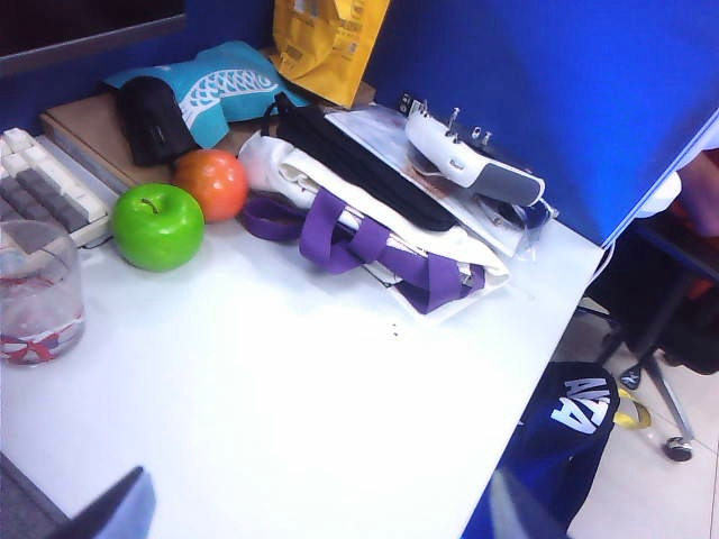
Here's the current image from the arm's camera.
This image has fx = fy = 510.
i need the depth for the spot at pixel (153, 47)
62.7 cm
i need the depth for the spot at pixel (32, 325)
36.5 cm
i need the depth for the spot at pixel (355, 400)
46.3 cm
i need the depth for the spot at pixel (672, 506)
133.1 cm
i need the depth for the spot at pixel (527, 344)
57.3 cm
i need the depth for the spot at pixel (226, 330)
47.3 cm
